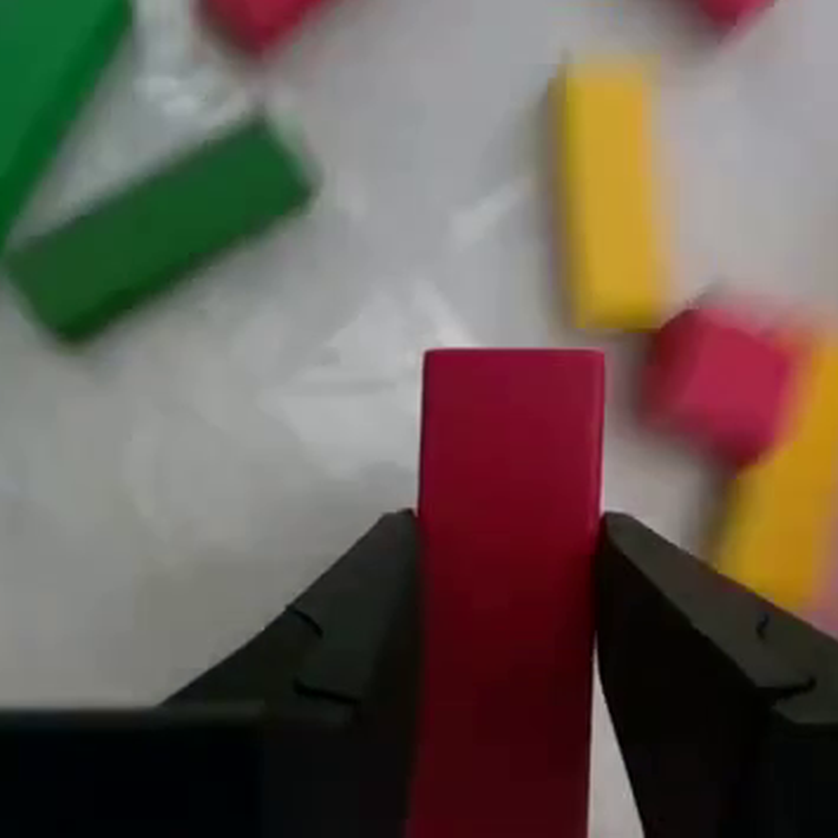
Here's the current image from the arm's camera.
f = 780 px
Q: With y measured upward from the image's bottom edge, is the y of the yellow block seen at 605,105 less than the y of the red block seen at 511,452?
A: No
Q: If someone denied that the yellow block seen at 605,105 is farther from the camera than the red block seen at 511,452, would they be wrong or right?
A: Wrong
